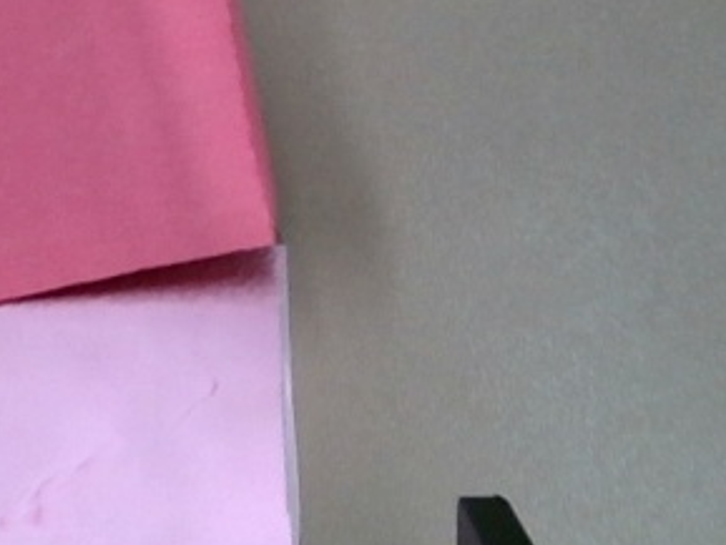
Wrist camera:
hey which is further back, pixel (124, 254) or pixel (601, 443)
Pixel (601, 443)
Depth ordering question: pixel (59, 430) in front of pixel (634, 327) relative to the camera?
Yes
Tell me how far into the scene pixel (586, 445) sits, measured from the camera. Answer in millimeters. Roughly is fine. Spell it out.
Two hundred thirty-eight millimetres
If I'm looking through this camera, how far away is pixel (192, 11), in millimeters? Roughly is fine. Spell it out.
One hundred fifty-two millimetres
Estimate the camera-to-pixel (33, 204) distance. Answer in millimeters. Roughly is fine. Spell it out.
One hundred fifty-five millimetres
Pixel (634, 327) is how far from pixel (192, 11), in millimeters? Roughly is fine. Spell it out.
One hundred thirty-one millimetres
